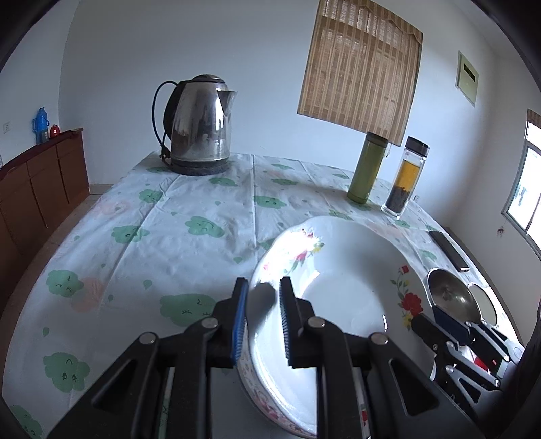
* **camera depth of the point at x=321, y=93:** 144 centimetres
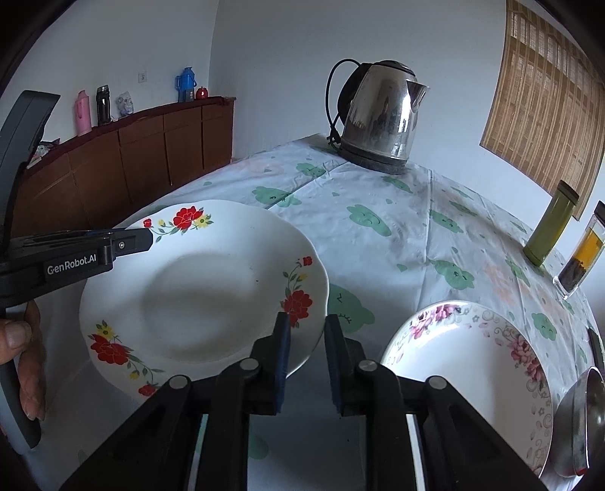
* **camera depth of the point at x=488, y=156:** 112 centimetres
